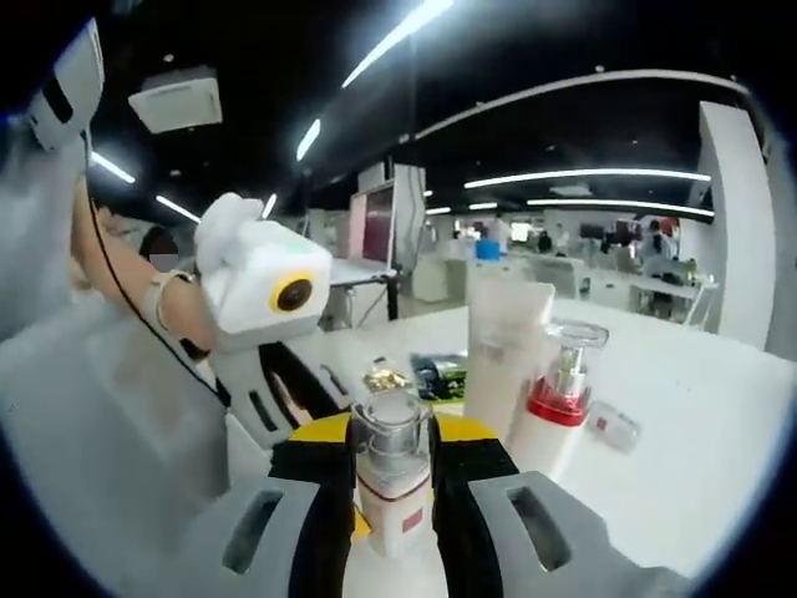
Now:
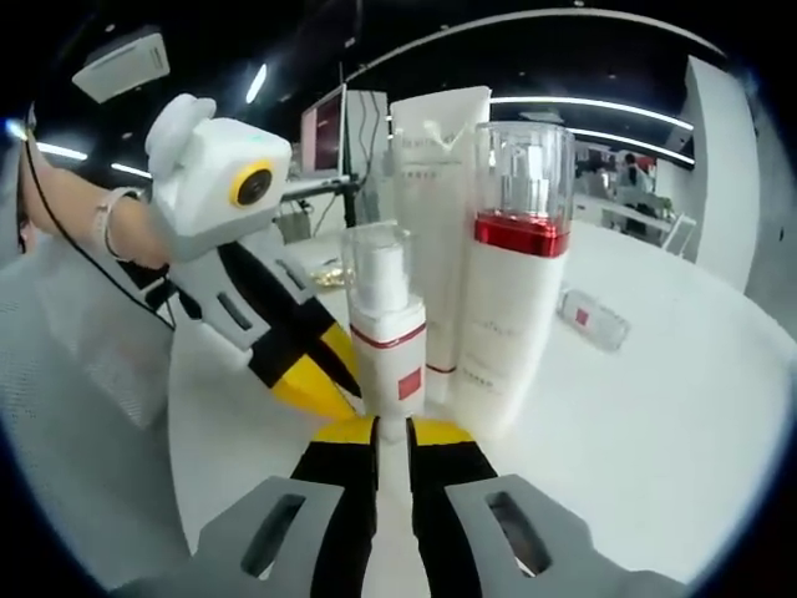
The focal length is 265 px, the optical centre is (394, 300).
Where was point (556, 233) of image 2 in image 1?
[582, 412]
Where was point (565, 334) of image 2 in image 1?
[587, 442]
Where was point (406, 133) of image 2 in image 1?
[482, 312]
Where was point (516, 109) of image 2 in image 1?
[546, 184]
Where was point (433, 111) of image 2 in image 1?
[506, 301]
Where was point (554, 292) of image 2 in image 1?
[575, 444]
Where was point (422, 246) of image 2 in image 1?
[482, 401]
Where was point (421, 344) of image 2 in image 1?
hidden
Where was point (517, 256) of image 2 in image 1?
[553, 427]
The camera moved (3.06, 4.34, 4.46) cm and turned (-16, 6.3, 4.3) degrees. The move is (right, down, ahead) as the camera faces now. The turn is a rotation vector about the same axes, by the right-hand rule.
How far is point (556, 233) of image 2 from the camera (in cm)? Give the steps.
Same point in image 1: (582, 412)
Lens distortion: too large to triangulate
Estimated depth ≈ 7.9 cm
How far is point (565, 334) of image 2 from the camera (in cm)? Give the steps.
Same point in image 1: (587, 442)
Lens distortion: too large to triangulate
Estimated depth ≈ 22.6 cm
